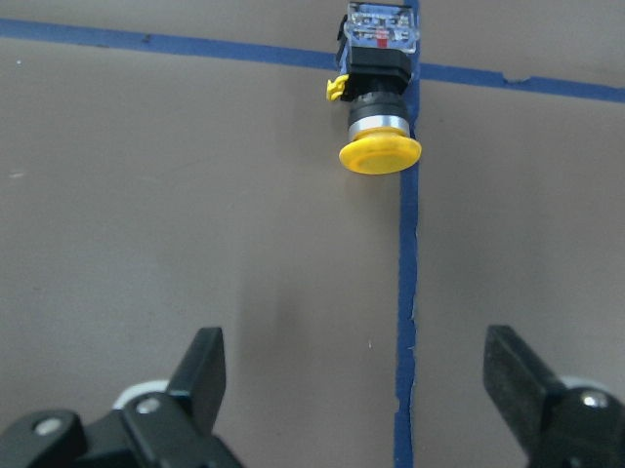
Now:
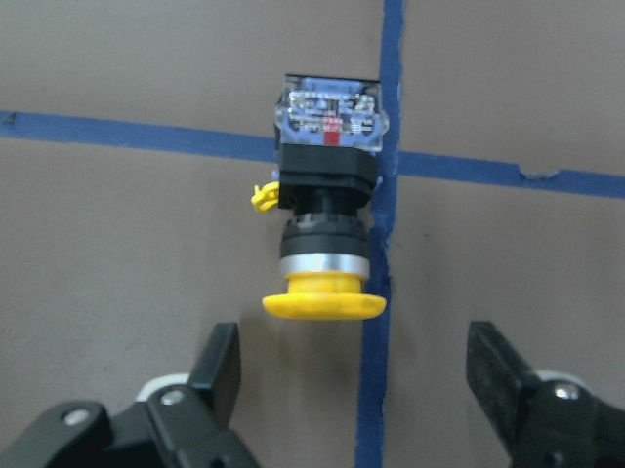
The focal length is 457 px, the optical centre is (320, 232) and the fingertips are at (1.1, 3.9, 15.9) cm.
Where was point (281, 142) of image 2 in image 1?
[349, 47]
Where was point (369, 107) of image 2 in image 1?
[405, 24]
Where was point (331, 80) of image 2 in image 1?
[379, 5]
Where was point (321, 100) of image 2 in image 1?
[374, 19]
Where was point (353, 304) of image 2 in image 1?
[404, 144]
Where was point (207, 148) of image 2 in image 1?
[286, 60]
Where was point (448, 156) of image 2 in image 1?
[454, 66]
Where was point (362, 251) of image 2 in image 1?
[405, 117]
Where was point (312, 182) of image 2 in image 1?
[371, 72]
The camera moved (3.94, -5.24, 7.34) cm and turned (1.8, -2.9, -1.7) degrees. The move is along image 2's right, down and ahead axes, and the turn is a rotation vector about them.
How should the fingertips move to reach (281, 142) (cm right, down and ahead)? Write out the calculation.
Match in image 1: (349, 47)
Lens distortion: small
Without the rotation = (349, 47) rotated by (-1.8, 2.9, 1.7) degrees = (377, 64)
Disparity in x = 377 − 281 = 96 px
Pixels from centre = 377 − 320 = 57 px
Depth = (focal length × move right − pixels from centre × move ahead) ÷ disparity = (457 × 3.94 − 57 × 7.34) ÷ 96 = (1800.58 − 418.38) ÷ 96 = 1382.2 ÷ 96 = 14.4 cm
Right of the camera = (x − centre x) × depth ÷ focal length = (281 − 320) × 14.4 ÷ 457 = -1.2 cm
Down from the camera = (y − centre y) × depth ÷ focal length = (142 − 232) × 14.4 ÷ 457 = -2.8 cm
From the fingertips = (right, down, depth) − fingertips = (-1.2, -2.8, 14.4) − (1.1, 3.9, 15.9) = (-2.3, -6.7, -1.5) cm
Would the fingertips close on that exact spot? no
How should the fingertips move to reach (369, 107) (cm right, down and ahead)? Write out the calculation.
Match in image 1: (405, 24)
Lens distortion: small
Without the rotation = (405, 24) rotated by (-1.8, 2.9, 1.7) degrees = (434, 42)
Disparity in x = 434 − 369 = 65 px
Pixels from centre = 434 − 320 = 114 px
Depth = (focal length × move right − pixels from centre × move ahead) ÷ disparity = (457 × 3.94 − 114 × 7.34) ÷ 65 = (1800.58 − 836.76) ÷ 65 = 963.82 ÷ 65 = 14.8 cm
Right of the camera = (x − centre x) × depth ÷ focal length = (369 − 320) × 14.8 ÷ 457 = 1.6 cm
Down from the camera = (y − centre y) × depth ÷ focal length = (107 − 232) × 14.8 ÷ 457 = -4.0 cm
From the fingertips = (right, down, depth) − fingertips = (1.6, -4.0, 14.8) − (1.1, 3.9, 15.9) = (0.5, -7.9, -1.1) cm
Would the fingertips close on that exact spot? no
